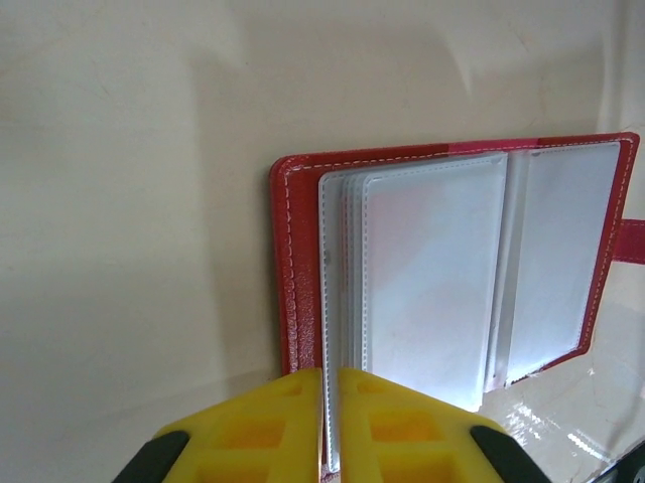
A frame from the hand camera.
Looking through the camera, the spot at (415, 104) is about 0.112 metres away.
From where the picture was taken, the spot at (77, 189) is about 0.077 metres away.
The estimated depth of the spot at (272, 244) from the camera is 0.101 metres.
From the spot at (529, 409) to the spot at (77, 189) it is 0.214 metres.
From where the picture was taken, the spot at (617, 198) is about 0.162 metres away.
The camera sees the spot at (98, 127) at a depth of 0.076 metres.
